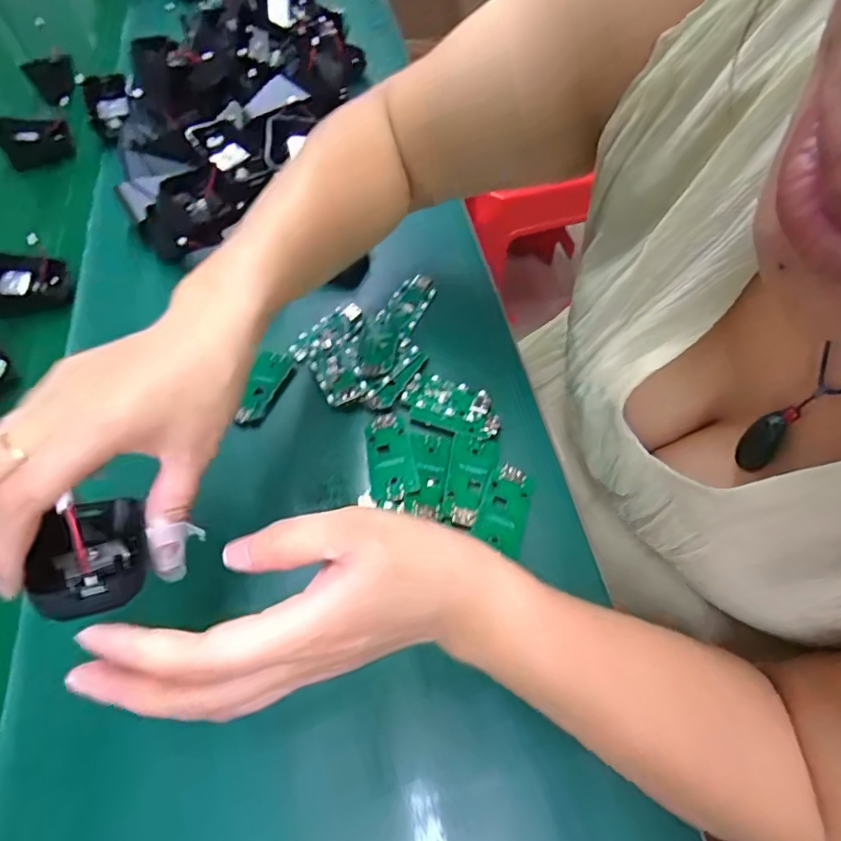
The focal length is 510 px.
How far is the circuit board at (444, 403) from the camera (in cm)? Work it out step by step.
Opposite edges: (401, 395), (501, 425)
Physical size: about 7.4 cm
Apparent size = sqrt((501 - 401)^2 + (425 - 395)^2) = 104 px
Distance from the camera = focal length * physical size / apparent size = 510 * 7.4 / 104 = 36.3 cm
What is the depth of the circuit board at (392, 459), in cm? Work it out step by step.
Opposite edges: (385, 414), (397, 503)
Physical size: about 6.0 cm
Apparent size = sqrt((397 - 385)^2 + (503 - 414)^2) = 90 px
Distance from the camera = focal length * physical size / apparent size = 510 * 6.0 / 90 = 34.0 cm
